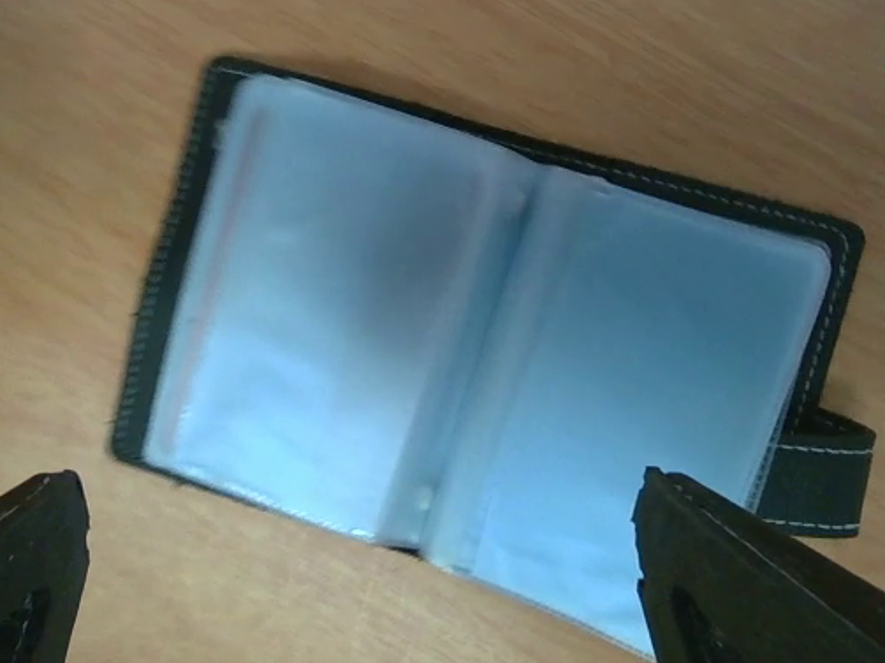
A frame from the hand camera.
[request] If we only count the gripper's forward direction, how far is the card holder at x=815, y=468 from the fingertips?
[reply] 4.1 centimeters
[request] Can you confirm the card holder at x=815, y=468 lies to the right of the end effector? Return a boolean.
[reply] true
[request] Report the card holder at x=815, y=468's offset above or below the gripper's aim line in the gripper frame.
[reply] 3.0 centimeters down
